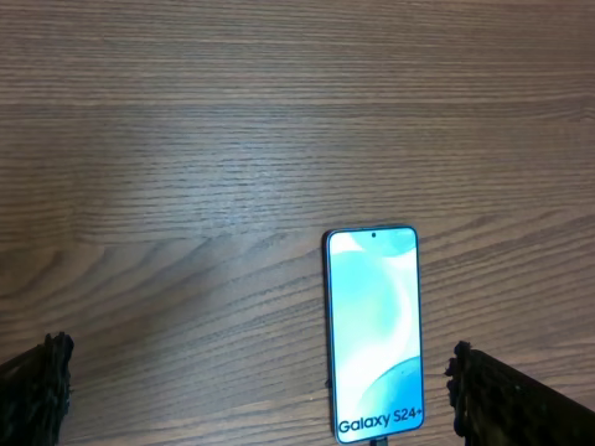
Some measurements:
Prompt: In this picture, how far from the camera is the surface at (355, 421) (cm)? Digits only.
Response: 30

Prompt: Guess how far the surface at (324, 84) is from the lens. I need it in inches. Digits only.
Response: 12

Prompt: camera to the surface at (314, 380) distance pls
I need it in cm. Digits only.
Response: 30

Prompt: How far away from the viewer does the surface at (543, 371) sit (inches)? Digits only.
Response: 15

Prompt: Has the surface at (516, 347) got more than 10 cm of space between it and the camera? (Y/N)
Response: Y

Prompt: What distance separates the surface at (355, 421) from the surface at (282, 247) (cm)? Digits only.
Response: 14

